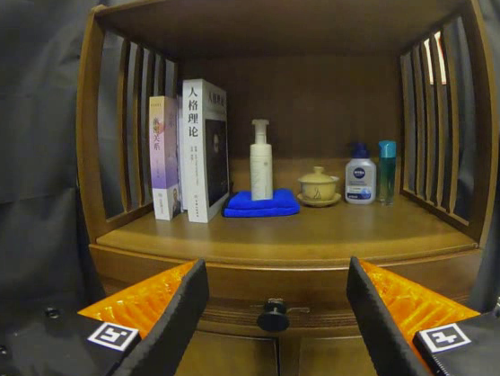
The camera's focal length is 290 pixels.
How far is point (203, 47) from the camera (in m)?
0.552
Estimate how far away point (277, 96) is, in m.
0.658
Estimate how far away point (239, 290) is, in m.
0.313
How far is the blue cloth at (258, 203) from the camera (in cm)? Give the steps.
Real span ≈ 12.3 cm
Opposite edges: (226, 205), (296, 201)
Span in pixels = √((296 − 226)² + (205 − 201)²) = 70 px
Distance from the camera = focal length × real span ÷ span in pixels = 290 × 12.3 ÷ 70 = 51.0 cm
